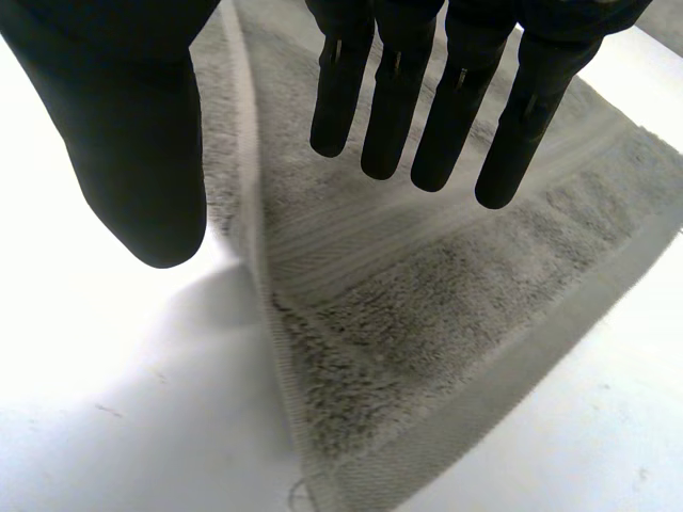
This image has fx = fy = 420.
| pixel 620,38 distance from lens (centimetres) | 51.5 |
